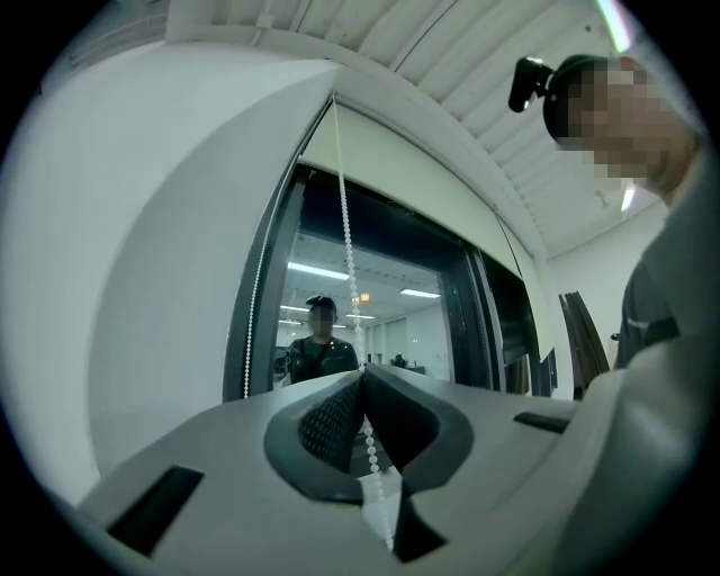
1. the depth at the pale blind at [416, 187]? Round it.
59 cm
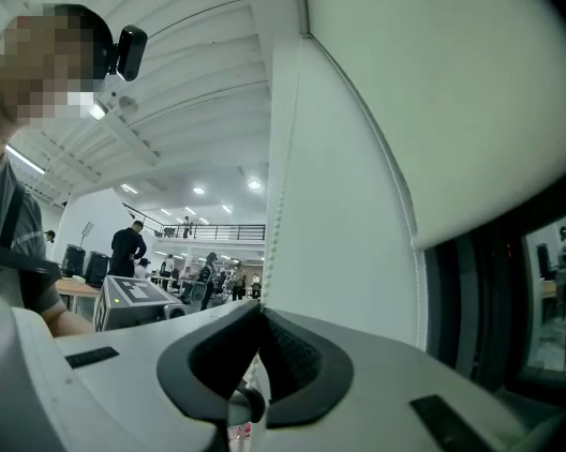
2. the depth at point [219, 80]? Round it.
101 cm
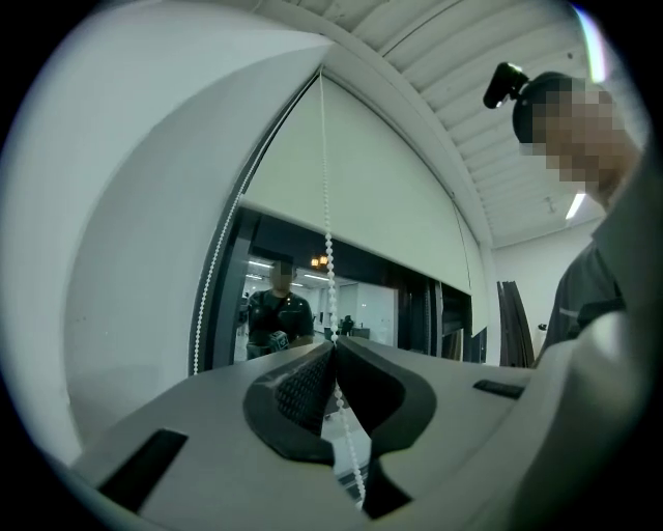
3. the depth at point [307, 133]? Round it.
35 cm
